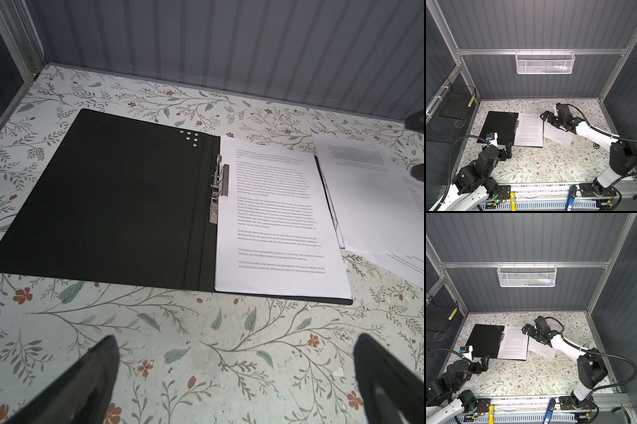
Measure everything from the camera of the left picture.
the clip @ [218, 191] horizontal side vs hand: Left
